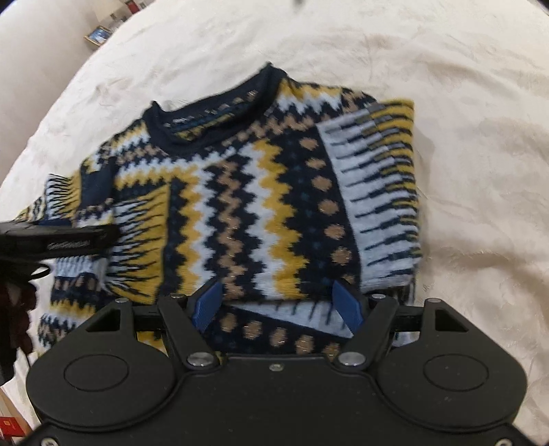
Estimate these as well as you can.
estimated depth of the spot at pixel <156, 172> (millimeters) = 222
the spot at pixel <313, 73>/the spot at pixel <160, 25> farther from lens = spot at pixel <160, 25>
3D dist the spot at pixel <442, 165> to the spot at pixel <313, 73> (millimeters) = 149
depth to the spot at pixel <329, 68> (millimeters) = 210
distance from camera to the spot at pixel <229, 62> (millimeters) = 259
